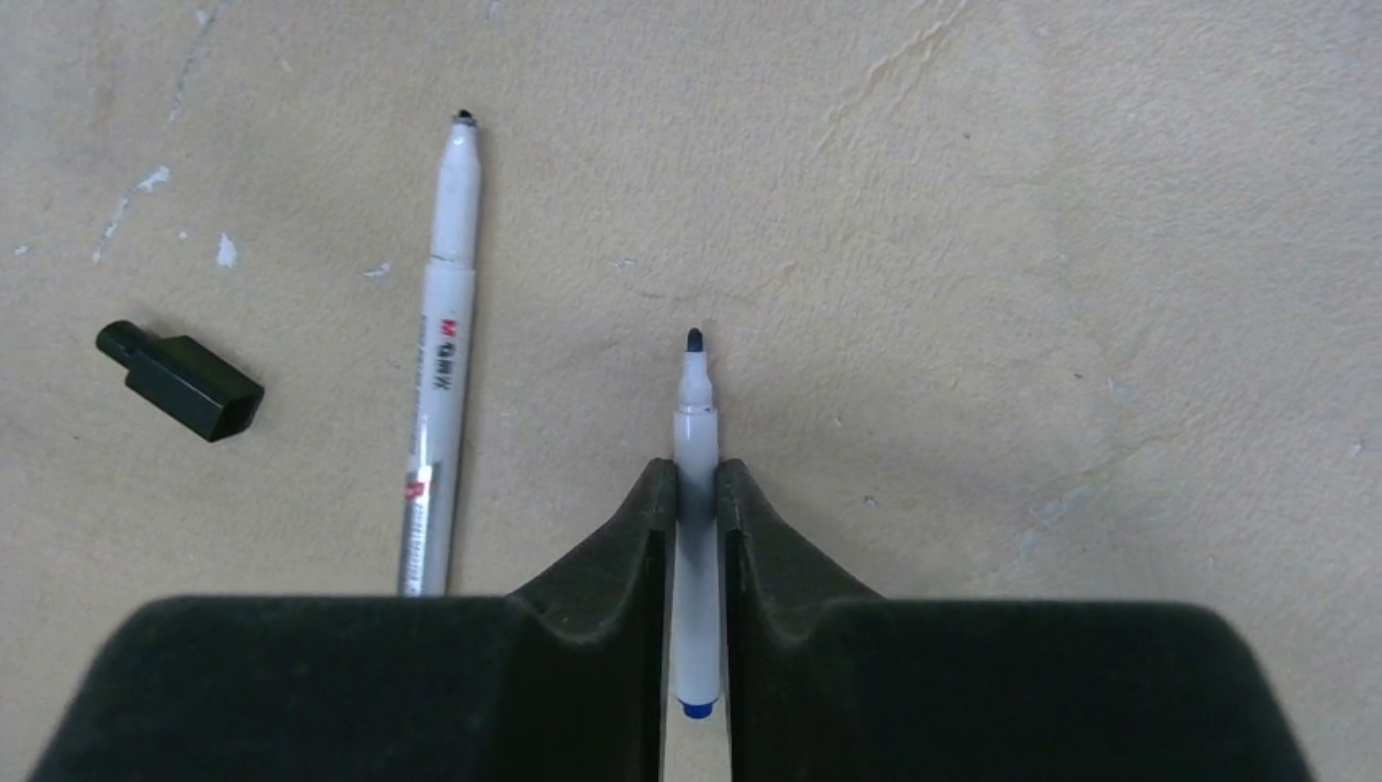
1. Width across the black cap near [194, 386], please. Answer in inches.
0.6 inches
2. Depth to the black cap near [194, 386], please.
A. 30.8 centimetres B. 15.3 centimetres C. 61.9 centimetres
B. 15.3 centimetres
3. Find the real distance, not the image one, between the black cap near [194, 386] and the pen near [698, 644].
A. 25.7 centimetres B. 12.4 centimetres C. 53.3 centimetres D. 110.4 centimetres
B. 12.4 centimetres
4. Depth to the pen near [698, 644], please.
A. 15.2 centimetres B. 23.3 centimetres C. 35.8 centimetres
A. 15.2 centimetres
